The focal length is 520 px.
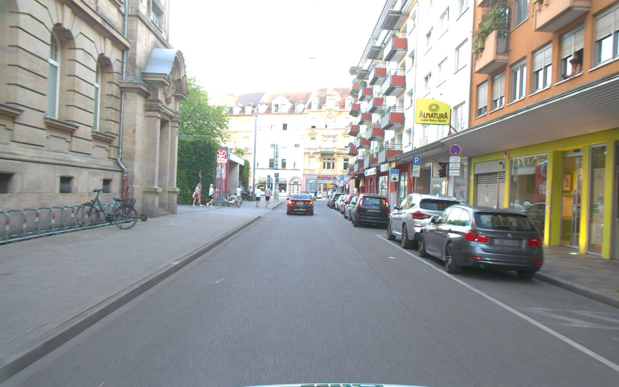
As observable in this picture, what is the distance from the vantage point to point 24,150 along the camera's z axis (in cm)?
1356

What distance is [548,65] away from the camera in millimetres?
17816

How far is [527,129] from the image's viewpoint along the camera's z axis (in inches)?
653

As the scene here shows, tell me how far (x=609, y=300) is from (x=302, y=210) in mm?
25758

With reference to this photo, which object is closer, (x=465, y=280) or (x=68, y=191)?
(x=465, y=280)

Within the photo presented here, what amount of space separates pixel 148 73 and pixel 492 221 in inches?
655

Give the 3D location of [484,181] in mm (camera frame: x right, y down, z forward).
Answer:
(8010, -384, 24531)

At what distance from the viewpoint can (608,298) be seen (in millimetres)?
8762

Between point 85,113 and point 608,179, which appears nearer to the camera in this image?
point 608,179

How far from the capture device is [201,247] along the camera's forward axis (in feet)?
43.2

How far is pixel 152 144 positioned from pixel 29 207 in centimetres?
894

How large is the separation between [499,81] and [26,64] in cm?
1747

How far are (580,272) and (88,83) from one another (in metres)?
15.7

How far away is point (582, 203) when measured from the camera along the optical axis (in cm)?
1525

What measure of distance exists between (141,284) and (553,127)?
12.6m

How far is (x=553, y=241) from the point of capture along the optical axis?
16.9 meters

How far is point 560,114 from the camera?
14129 mm

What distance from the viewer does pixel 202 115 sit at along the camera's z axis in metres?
56.4

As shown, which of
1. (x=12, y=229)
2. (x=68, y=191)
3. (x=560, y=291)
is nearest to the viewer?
(x=560, y=291)

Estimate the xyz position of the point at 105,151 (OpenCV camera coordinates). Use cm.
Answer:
(-787, -138, 1958)

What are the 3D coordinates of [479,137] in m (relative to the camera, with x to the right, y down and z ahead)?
(6.47, -1.96, 20.43)

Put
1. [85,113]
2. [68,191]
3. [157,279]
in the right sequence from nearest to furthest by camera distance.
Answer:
[157,279] < [68,191] < [85,113]

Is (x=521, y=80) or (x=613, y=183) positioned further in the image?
(x=521, y=80)
